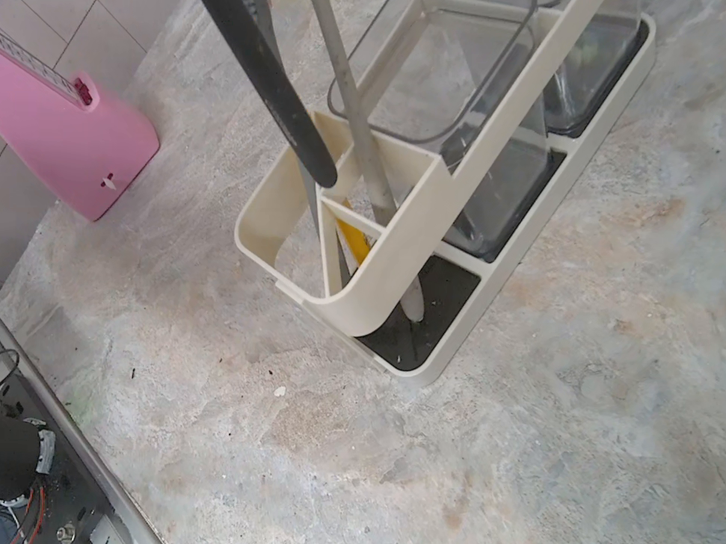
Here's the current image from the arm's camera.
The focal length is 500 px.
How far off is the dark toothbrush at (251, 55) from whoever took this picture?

176 mm

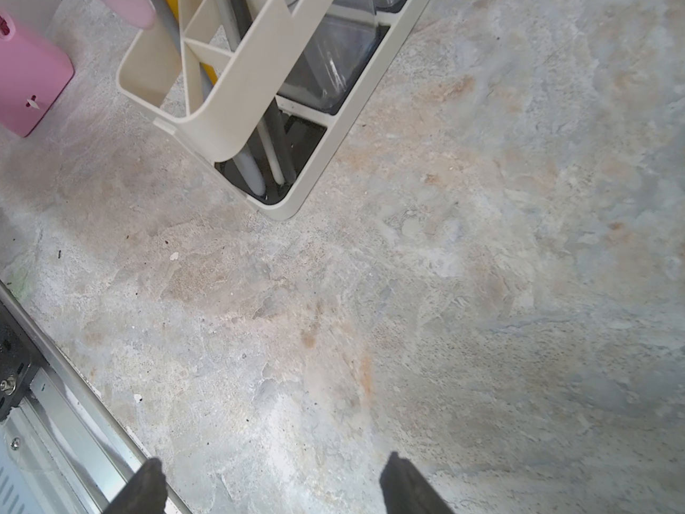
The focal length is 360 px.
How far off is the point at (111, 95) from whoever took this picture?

371 mm

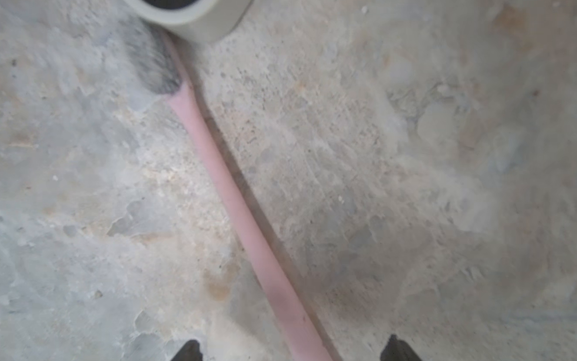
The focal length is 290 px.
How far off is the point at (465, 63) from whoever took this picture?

89 mm

